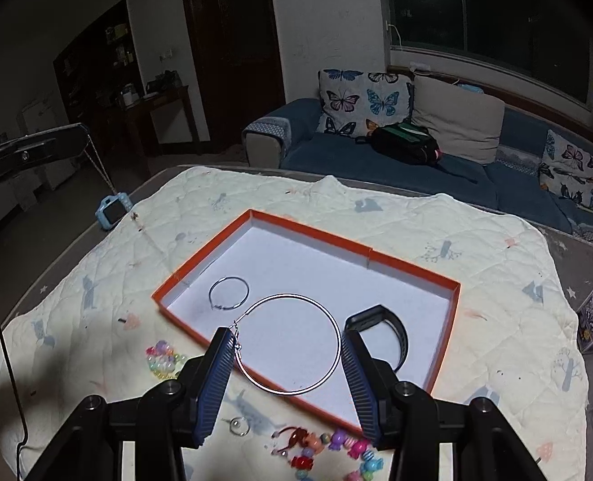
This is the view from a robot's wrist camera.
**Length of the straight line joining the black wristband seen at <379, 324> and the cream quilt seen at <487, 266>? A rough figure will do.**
0.2 m

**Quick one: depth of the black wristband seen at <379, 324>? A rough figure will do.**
0.3 m

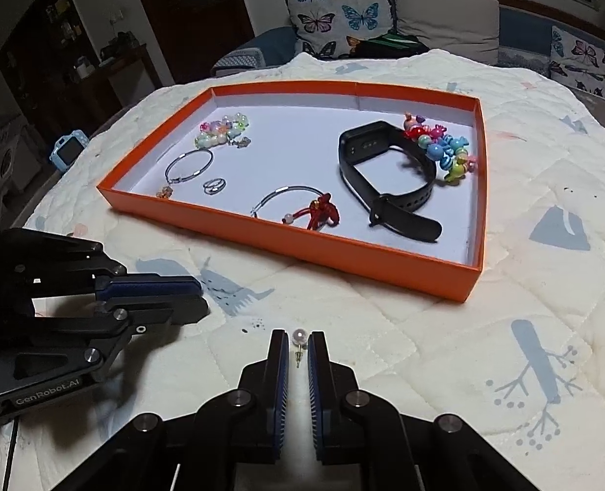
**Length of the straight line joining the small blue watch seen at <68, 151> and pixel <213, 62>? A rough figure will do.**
2.1 m

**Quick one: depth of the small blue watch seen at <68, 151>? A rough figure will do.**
0.4 m

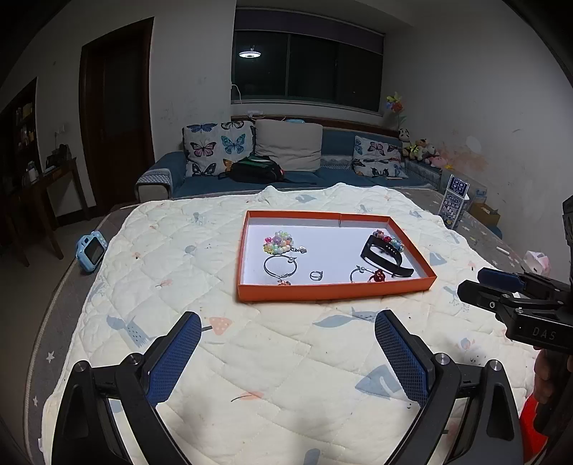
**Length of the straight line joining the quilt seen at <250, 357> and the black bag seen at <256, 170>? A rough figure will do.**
1.5 m

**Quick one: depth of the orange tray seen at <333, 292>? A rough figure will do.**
0.3 m

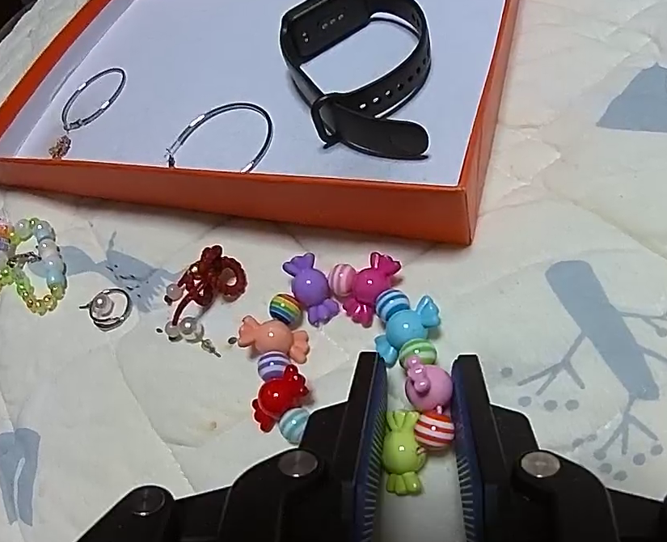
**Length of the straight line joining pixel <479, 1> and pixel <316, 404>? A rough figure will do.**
0.2 m

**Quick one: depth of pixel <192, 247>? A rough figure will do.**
0.2 m

